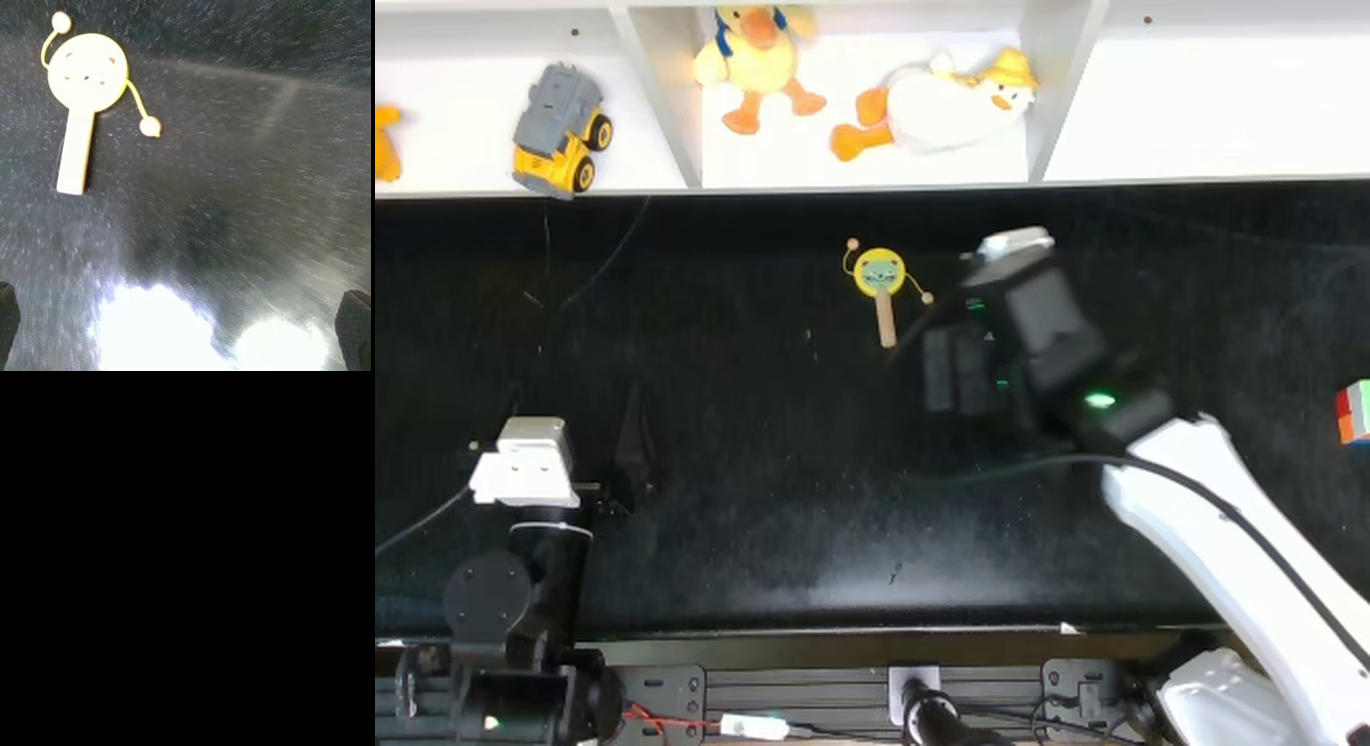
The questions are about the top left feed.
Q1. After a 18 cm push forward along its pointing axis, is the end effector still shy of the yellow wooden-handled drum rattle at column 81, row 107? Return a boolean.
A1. false

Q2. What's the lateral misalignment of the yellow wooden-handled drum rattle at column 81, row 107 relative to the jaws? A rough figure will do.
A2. It's 6 cm to the left.

